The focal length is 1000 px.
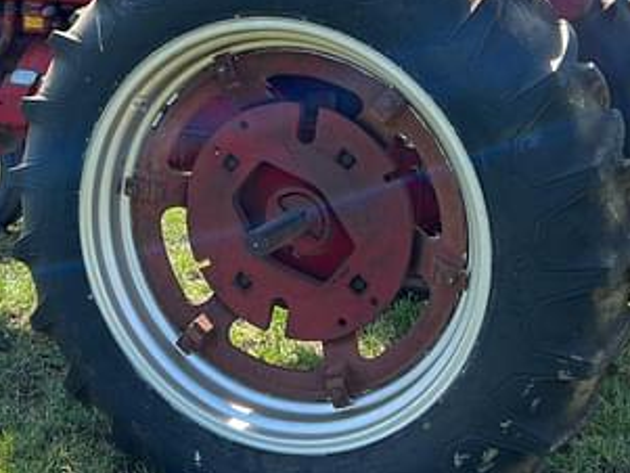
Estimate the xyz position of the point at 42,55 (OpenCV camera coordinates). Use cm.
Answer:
(-92, -61, 328)

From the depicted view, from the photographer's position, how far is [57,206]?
7.41 ft

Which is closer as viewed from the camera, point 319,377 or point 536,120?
point 536,120

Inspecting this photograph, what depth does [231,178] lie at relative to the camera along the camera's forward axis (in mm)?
2320

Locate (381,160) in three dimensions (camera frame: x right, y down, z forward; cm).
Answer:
(14, -17, 221)

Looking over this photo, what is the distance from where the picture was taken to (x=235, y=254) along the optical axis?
2.34 metres

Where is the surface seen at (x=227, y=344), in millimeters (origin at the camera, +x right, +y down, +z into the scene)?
(-213, 259, 2429)

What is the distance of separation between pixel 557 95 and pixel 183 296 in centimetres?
107

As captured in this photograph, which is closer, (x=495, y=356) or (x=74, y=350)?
(x=495, y=356)

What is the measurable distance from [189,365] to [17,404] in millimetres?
702

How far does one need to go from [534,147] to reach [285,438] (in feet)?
2.83

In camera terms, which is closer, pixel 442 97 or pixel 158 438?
pixel 442 97

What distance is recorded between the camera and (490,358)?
6.42 feet

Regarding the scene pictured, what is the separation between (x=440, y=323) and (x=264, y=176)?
0.53m

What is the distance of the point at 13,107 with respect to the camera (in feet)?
10.8

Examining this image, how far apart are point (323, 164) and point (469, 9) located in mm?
520

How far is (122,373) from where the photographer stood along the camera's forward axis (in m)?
2.33

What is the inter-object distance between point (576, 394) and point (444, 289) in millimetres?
352

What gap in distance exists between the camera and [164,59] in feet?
7.10

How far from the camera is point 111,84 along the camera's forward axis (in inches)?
86.4

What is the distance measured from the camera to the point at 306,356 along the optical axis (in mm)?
3202
